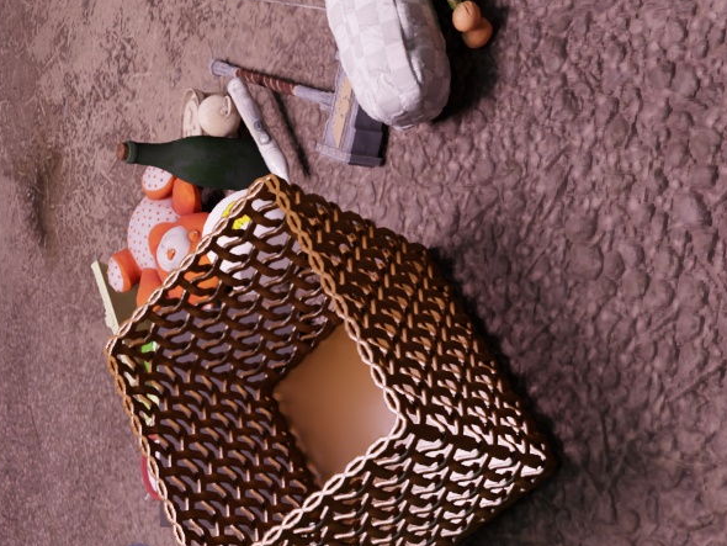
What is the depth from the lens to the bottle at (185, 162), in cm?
117.2
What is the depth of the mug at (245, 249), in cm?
115.1
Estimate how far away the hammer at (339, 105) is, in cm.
115.3
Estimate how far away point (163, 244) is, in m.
1.24
